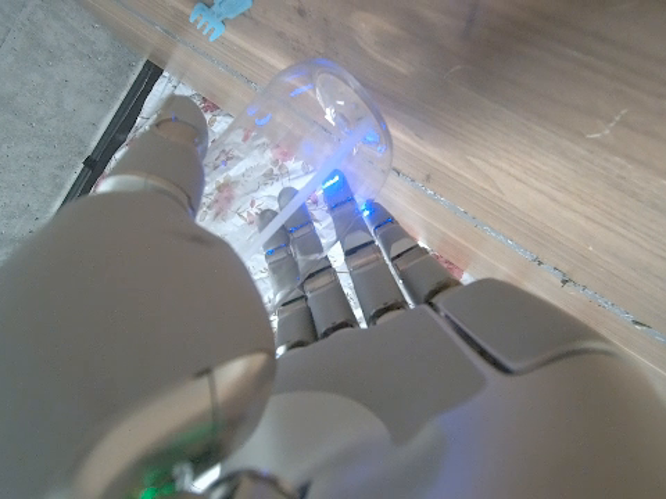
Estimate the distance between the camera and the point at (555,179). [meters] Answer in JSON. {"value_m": 0.155}
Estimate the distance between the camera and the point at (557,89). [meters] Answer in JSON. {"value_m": 0.111}
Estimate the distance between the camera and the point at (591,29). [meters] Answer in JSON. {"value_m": 0.088}
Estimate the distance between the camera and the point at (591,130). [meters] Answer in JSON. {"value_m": 0.117}
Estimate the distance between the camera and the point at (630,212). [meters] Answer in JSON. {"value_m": 0.142}
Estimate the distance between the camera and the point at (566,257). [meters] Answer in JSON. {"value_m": 0.225}
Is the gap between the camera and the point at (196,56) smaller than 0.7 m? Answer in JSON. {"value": true}
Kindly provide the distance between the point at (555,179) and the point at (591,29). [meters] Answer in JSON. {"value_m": 0.082}
